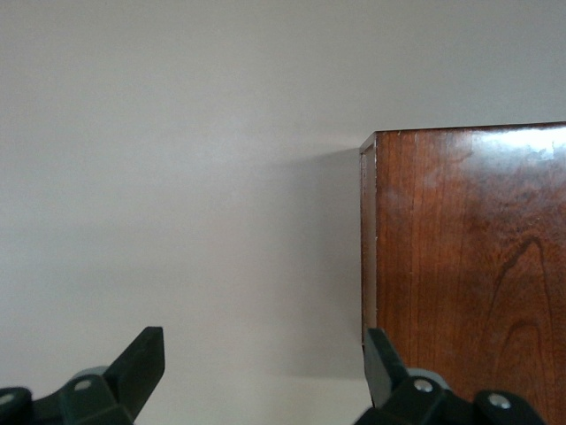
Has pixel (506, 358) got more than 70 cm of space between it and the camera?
Nope
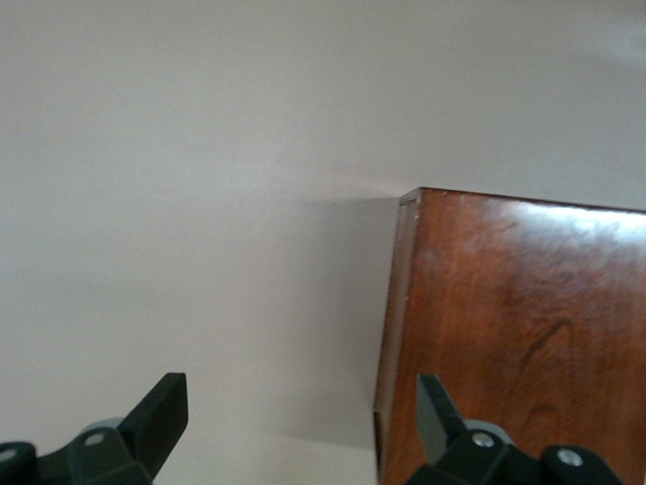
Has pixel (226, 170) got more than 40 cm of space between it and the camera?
Yep
